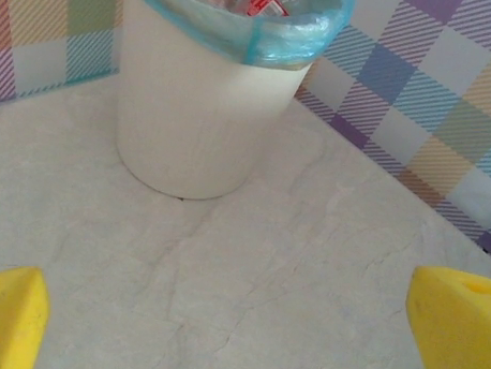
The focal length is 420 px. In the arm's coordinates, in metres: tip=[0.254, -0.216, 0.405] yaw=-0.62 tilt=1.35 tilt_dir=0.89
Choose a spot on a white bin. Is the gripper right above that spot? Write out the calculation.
White bin: at (198, 113)
Spot straight below the gripper: below the picture
Gap right in the picture ≈ 0.024 m
Gap up in the picture ≈ 0.337 m
Picture right, in the arm's axes = (cos(yaw), sin(yaw)) = (cos(-0.62), sin(-0.62)) = (0.814, -0.581)
Picture up, in the arm's axes = (-sin(yaw), cos(yaw)) = (0.581, 0.814)
Move = gap right · picture right + gap up · picture up = 0.024 · (0.814, -0.581) + 0.337 · (0.581, 0.814) = (0.215, 0.260) m
New position = tip + move = (0.254, -0.216) + (0.215, 0.260) = (0.469, 0.044) m
Length of the move = √(0.215² + 0.260²) = 0.337 m
Lined up (within 0.02 m)? 0.337 ≥ 0.02, so no
